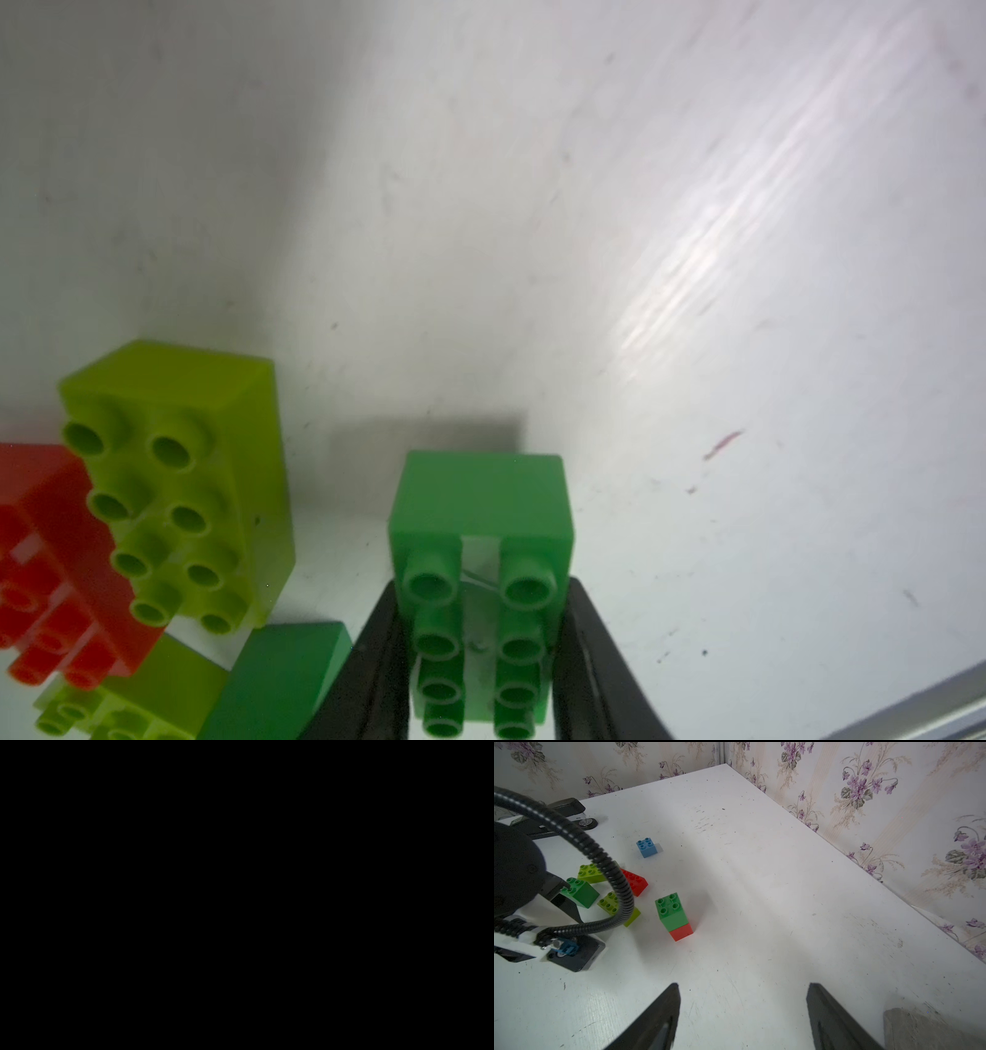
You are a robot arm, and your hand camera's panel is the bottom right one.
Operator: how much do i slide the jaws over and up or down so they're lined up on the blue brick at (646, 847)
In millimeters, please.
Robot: 218 left; 4 up
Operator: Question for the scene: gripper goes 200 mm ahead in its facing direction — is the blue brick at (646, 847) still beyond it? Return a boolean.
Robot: true
